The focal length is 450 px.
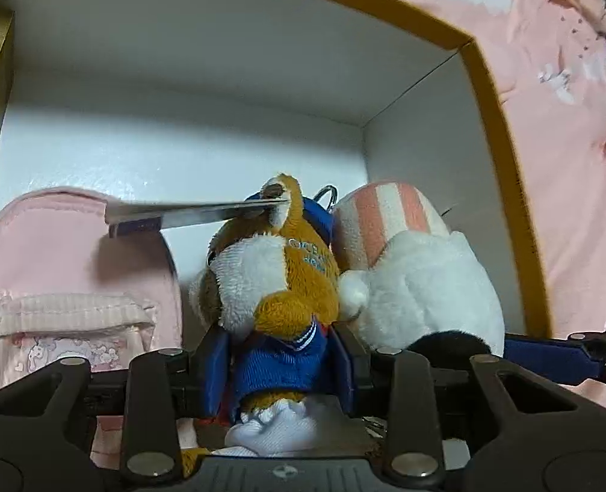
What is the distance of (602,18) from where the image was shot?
3.166 ft

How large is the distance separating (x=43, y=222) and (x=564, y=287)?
277mm

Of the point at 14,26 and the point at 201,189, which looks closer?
the point at 14,26

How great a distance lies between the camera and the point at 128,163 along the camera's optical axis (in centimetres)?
21.7

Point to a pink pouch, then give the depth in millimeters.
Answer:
(65, 299), 136 millimeters

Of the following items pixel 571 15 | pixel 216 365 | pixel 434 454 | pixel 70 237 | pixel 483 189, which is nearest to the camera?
pixel 434 454

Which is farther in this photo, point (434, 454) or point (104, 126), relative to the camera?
point (104, 126)

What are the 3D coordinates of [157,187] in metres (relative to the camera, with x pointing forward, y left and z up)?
(0.222, 0.074, 0.030)

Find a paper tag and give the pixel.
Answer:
(186, 212)

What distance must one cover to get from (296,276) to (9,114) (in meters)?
0.172

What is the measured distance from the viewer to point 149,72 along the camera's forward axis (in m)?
0.221

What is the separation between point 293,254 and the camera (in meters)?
0.147

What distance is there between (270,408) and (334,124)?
0.219m

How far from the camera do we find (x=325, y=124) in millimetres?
292

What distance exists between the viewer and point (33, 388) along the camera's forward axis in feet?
0.255

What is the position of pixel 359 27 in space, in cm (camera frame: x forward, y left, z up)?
(20.7, -2.9, 10.9)

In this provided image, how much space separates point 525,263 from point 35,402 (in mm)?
202

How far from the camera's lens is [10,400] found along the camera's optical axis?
7.1cm

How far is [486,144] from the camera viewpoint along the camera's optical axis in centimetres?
21.8
